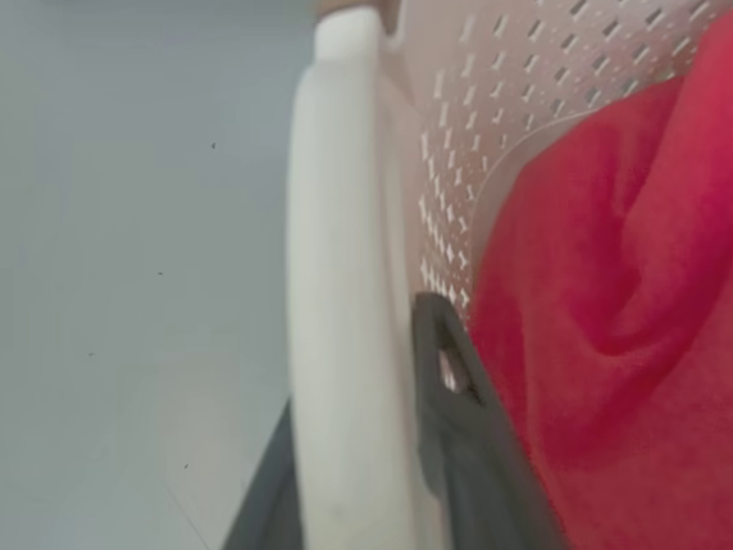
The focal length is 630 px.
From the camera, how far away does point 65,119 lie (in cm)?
32.3

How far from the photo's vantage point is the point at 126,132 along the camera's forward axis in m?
0.311

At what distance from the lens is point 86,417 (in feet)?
1.070

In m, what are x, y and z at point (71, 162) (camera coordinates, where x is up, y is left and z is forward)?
(0.057, 0.148, 0.323)

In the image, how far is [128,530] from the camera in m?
0.308

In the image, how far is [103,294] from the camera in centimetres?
32.6

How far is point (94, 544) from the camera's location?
309 millimetres

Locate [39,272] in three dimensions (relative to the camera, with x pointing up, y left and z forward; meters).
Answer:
(0.002, 0.171, 0.338)

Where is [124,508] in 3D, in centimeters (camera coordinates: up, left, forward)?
(-11.3, 11.6, 31.0)

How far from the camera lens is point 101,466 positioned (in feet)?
1.042

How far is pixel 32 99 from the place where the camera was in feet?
1.065

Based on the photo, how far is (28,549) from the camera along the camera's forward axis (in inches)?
12.33
